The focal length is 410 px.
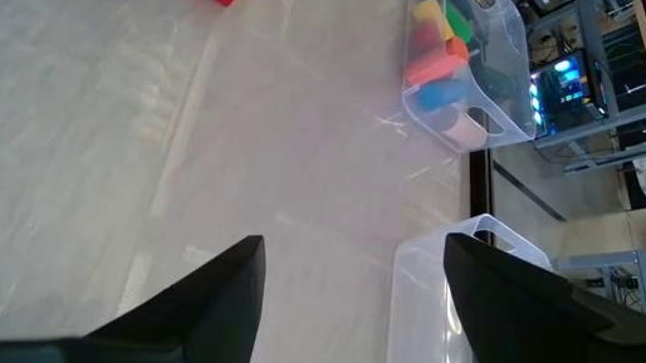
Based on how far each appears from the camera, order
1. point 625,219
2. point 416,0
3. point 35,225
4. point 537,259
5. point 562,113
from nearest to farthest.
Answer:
point 35,225 < point 537,259 < point 416,0 < point 562,113 < point 625,219

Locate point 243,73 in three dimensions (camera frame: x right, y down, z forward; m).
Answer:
(-0.059, -0.080, 0.301)

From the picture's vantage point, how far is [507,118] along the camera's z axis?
40.4 cm

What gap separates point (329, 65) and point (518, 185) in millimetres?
2712

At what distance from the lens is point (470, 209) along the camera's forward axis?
0.472 metres

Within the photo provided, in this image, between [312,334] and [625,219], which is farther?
[625,219]

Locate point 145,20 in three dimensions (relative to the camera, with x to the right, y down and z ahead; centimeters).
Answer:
(-11.4, -10.3, 25.8)

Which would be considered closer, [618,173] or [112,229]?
[112,229]

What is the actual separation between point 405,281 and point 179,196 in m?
0.213

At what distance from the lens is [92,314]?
7.70 inches

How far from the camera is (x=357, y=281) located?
32.1 centimetres

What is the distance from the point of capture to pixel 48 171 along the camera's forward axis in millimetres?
200

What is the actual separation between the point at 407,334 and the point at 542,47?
12.821 ft

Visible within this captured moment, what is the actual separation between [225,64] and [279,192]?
10.0 cm

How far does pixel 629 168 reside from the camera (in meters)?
4.738

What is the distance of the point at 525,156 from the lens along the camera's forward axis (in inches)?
116.97

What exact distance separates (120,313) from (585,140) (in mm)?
3698

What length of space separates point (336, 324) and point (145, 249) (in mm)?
147

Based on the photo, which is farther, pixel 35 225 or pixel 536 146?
pixel 536 146

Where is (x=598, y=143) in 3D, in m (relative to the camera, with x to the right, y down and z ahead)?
(2.252, -0.308, 3.315)

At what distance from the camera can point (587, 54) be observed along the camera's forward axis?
285.4cm

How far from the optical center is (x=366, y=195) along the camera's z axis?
14.03 inches

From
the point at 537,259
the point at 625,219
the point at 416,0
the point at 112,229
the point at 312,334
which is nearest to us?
the point at 112,229
